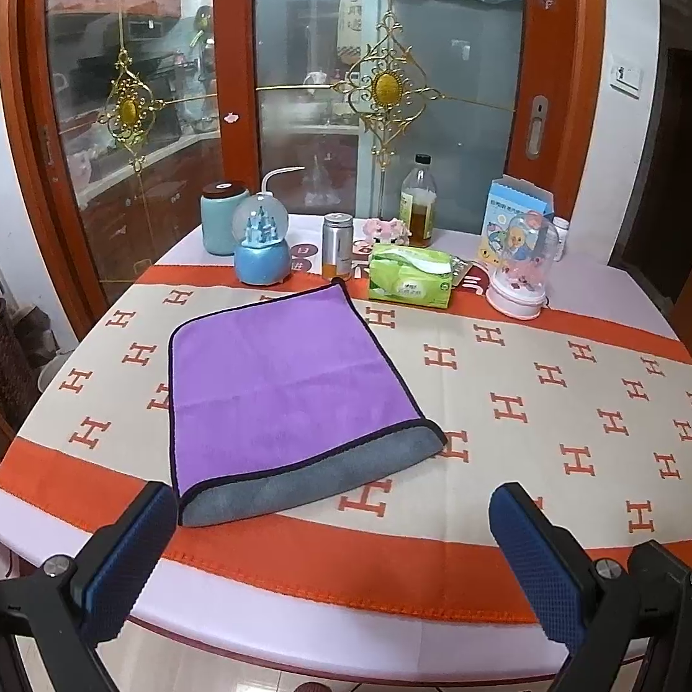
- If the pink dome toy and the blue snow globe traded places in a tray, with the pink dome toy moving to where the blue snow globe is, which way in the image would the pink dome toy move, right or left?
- left
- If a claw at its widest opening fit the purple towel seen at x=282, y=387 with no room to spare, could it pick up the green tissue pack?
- yes
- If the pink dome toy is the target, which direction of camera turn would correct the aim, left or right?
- right
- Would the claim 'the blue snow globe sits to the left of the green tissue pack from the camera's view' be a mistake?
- no
